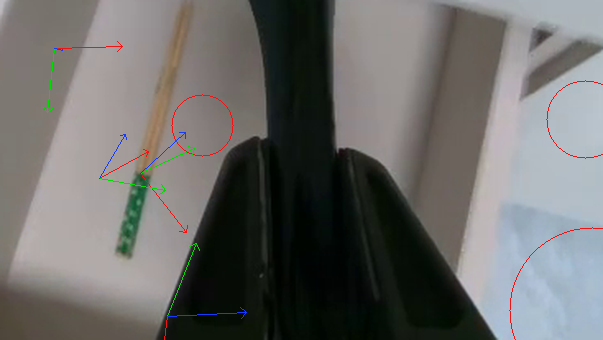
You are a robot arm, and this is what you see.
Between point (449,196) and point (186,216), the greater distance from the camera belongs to point (186,216).
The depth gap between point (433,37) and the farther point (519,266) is 37.6 cm.
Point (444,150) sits 42.7 cm from the camera.
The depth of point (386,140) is 49.1 cm.
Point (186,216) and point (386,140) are 19.1 cm apart.
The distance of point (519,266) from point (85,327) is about 69.2 cm.
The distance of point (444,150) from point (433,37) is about 13.7 cm.
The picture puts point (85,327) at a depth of 44.4 cm.
